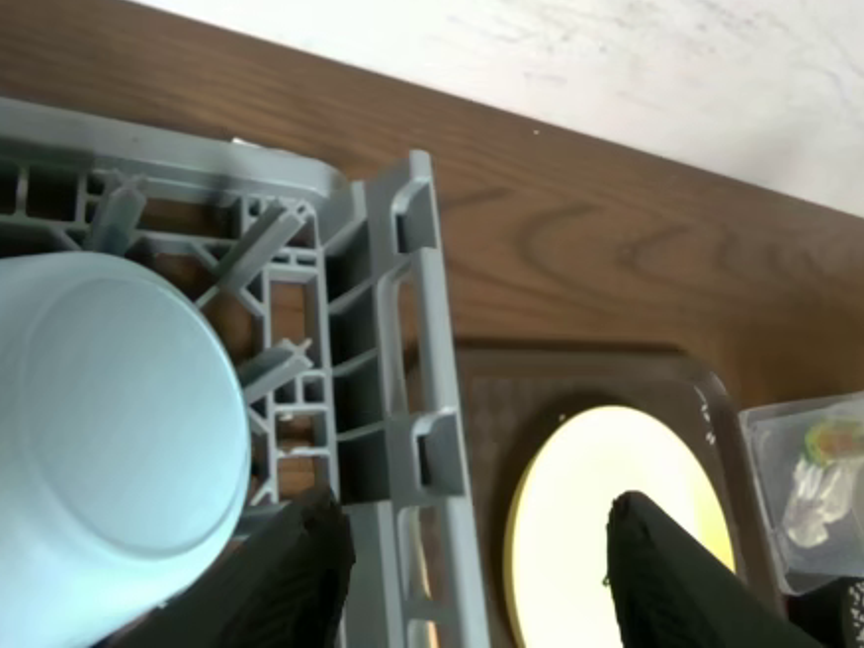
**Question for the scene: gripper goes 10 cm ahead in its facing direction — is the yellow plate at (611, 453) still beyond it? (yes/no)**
yes

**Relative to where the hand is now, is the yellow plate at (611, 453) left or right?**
right

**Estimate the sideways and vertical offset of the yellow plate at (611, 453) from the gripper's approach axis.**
8.5 cm to the right and 19.8 cm down

